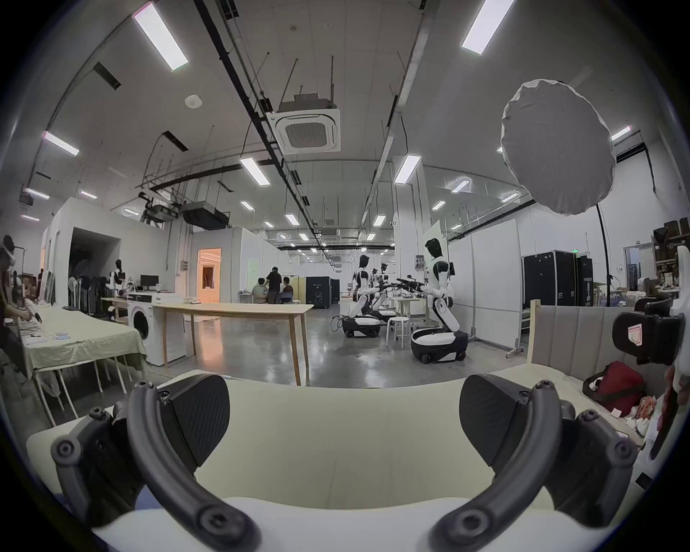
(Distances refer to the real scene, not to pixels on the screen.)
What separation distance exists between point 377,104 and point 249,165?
3.29 meters

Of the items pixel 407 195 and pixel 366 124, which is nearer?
pixel 366 124

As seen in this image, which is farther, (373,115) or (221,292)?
(221,292)

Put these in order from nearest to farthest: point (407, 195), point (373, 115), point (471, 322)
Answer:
1. point (471, 322)
2. point (373, 115)
3. point (407, 195)

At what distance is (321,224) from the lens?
31.373 ft

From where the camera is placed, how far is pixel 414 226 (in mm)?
5837

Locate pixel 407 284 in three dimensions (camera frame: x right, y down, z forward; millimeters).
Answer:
(706, 83, 2246)

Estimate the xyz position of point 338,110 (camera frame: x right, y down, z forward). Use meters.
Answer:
(-0.094, -2.256, 2.170)

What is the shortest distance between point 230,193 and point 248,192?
3.032 ft

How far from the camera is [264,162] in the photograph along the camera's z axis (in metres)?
3.79

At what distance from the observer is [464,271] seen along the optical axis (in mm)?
3271

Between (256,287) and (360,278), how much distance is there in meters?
3.81

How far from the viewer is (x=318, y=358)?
264.3 centimetres

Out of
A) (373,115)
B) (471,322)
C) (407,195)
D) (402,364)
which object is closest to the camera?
(402,364)

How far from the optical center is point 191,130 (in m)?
3.63

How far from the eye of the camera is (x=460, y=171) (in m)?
6.17

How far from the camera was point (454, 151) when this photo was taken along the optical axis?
5.13m

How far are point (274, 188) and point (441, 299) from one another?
7582 millimetres

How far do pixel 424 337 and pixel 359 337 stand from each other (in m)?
1.65

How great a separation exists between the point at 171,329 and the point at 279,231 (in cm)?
748.8

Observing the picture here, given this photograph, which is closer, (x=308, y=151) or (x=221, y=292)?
(x=308, y=151)

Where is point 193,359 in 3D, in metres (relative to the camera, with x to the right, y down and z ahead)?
(-2.016, 1.101, 2.085)

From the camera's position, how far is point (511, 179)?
5.86 meters
